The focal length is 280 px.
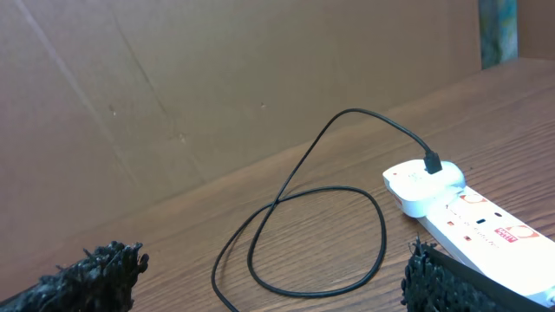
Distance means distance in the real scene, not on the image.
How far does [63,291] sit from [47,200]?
761mm

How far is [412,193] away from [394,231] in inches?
2.23

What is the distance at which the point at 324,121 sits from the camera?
62.5 centimetres

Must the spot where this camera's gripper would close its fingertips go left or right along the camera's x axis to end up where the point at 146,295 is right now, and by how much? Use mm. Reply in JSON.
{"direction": "left", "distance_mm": 185}

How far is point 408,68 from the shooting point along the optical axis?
0.59m

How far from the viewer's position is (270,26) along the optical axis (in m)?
0.54

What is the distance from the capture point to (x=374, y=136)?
53.9cm

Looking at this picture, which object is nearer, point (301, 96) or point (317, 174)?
point (317, 174)

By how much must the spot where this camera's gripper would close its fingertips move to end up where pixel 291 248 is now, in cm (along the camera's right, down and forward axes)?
(2.2, 8.8, 27.4)

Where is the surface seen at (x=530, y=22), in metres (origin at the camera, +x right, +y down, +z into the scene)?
(0.484, -0.250, 0.530)

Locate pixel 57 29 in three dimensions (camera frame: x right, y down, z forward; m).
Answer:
(-0.403, -0.232, 0.517)

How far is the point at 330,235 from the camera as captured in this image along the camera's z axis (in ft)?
1.19

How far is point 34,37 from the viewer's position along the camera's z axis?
0.52 m

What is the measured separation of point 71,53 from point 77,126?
14.9cm

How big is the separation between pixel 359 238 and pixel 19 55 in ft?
2.23

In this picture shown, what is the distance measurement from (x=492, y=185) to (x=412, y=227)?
0.352 ft

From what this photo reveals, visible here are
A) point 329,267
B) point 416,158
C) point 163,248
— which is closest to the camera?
point 329,267

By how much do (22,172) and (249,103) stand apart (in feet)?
1.73

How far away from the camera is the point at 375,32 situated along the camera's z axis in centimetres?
56.0

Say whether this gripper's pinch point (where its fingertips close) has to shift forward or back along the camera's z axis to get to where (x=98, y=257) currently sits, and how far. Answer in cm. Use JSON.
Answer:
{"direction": "back", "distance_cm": 1.9}

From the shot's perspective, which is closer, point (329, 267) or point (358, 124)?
point (329, 267)

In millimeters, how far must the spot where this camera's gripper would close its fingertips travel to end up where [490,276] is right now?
220

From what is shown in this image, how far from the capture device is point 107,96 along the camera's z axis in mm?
569

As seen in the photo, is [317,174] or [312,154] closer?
[317,174]

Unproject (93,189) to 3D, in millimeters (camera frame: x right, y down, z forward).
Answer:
(-420, 80, 646)

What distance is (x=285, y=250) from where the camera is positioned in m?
0.37

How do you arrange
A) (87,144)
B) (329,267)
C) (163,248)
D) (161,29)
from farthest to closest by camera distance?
(87,144)
(161,29)
(163,248)
(329,267)
